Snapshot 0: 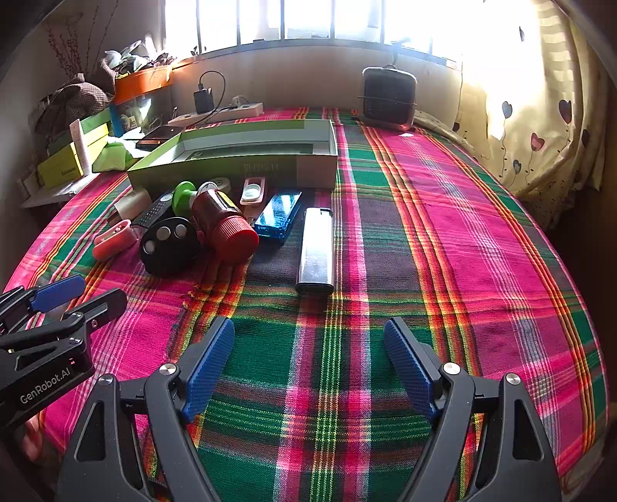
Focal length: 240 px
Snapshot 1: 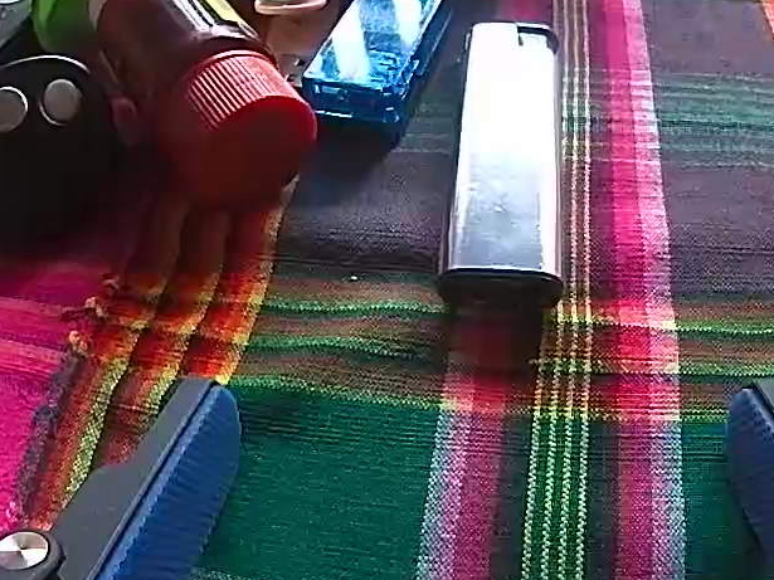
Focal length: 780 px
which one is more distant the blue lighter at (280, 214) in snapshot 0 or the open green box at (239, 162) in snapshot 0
open green box
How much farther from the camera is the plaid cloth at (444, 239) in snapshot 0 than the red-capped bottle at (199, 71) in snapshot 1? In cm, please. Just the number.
2.9
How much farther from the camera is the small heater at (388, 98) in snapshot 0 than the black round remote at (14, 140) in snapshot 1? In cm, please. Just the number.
22.7
